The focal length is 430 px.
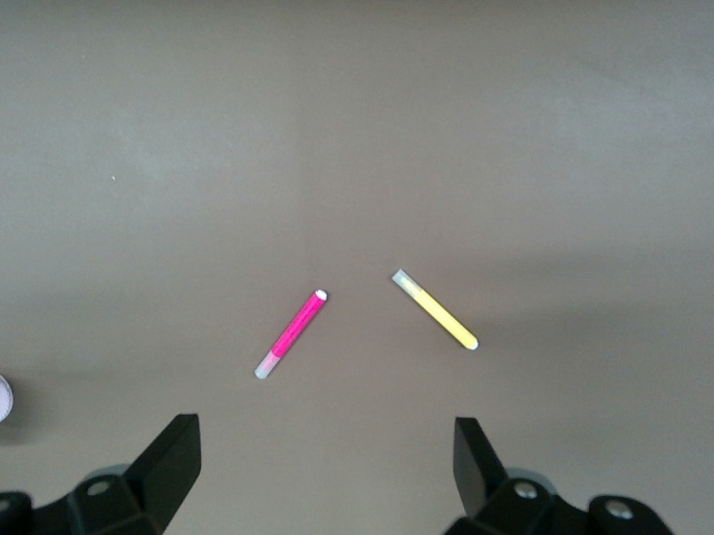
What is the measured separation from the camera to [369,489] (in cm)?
56.5

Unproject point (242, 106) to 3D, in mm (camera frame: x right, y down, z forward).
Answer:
(-129, -180, 476)

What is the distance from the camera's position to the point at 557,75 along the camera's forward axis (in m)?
0.468

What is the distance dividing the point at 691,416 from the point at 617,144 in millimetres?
358

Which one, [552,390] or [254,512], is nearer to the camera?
[552,390]

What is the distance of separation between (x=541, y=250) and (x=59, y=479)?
26.87 inches

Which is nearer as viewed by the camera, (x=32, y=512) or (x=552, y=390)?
(x=32, y=512)

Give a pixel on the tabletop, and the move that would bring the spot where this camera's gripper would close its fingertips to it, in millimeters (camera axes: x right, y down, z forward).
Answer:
[357,134], offset (8, -210, 317)

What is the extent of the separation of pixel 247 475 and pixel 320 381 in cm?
16.6

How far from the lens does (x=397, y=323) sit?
0.522 m

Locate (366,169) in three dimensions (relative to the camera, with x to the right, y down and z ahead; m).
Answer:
(0.008, -0.112, 0.488)

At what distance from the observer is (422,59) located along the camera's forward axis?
18.34 inches

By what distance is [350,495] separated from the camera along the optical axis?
0.567 m

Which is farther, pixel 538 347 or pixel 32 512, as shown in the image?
pixel 538 347

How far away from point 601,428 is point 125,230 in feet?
2.087

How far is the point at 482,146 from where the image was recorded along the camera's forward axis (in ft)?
1.583

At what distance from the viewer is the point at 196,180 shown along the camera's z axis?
1.611ft

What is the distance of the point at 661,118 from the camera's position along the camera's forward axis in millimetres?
476
